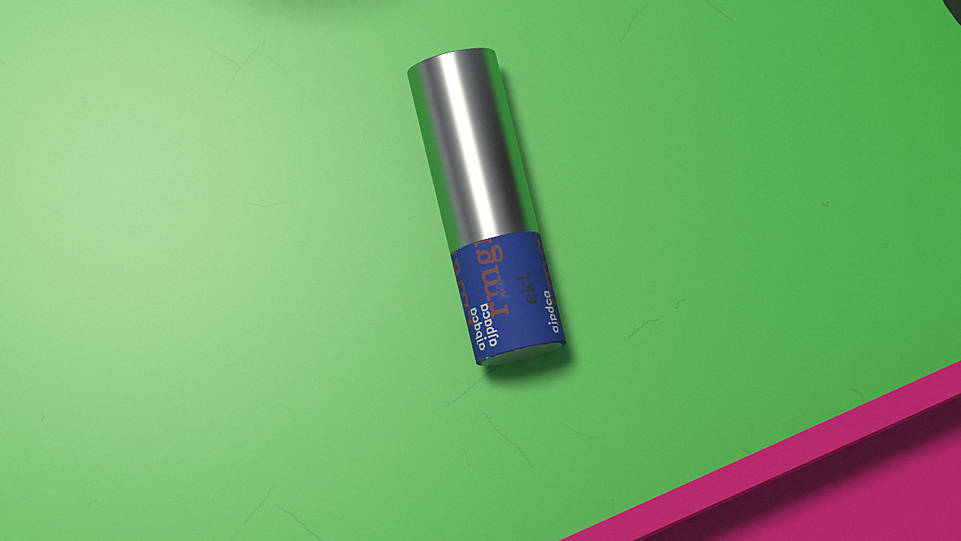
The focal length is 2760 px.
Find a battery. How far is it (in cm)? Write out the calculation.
Location: (486, 207)
Edges: (449, 52), (522, 359)
Size in the image = sqrt((522 - 449)**2 + (359 - 52)**2) = 316 px
Real size ~ 7.2 cm
Distance = focal length * real size / size in the image = 2760 * 7.2 / 316 = 62.9 cm
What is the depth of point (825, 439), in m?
0.61
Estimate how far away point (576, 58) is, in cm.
64.8
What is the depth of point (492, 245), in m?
0.62
